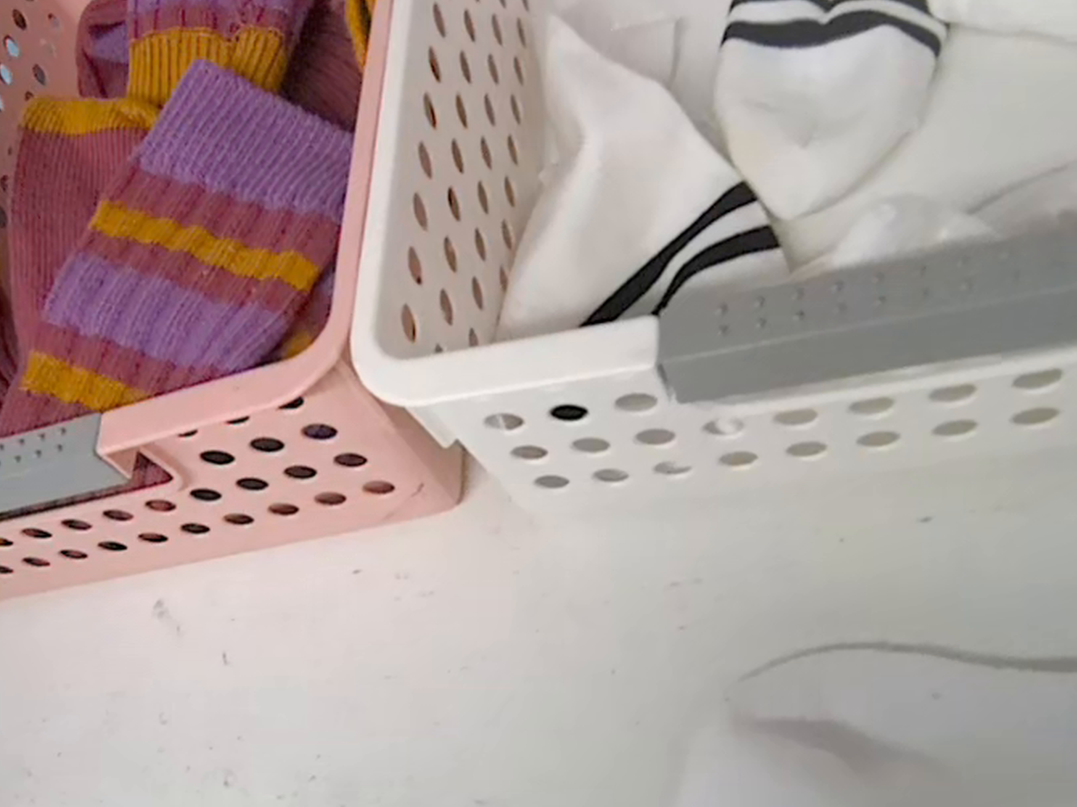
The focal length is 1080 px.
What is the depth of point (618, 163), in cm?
28.2
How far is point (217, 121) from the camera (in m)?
0.346
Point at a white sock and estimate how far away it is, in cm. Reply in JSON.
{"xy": [651, 224], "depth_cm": 28.7}
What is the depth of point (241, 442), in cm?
26.2
